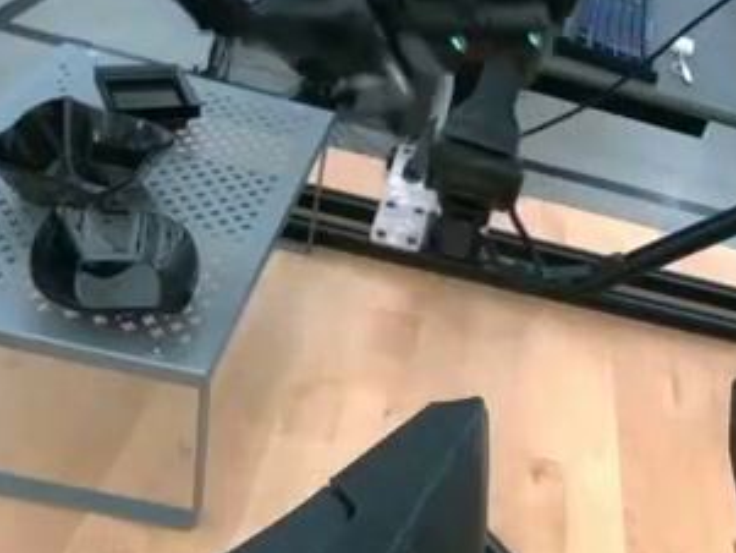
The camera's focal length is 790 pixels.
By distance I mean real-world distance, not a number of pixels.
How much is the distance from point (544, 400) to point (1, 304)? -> Approximately 41.7 centimeters
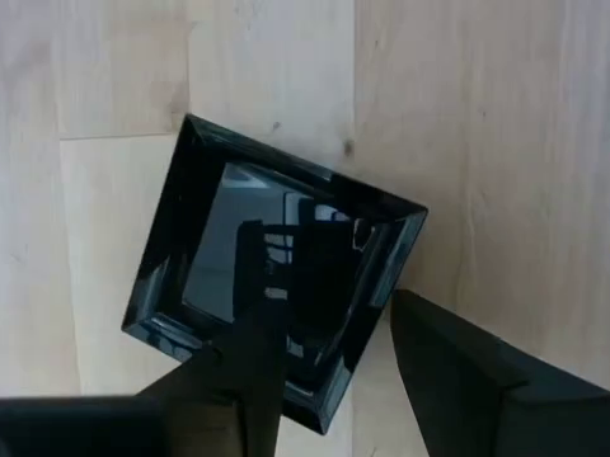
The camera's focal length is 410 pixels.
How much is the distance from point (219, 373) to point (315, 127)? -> Approximately 6.8 centimeters
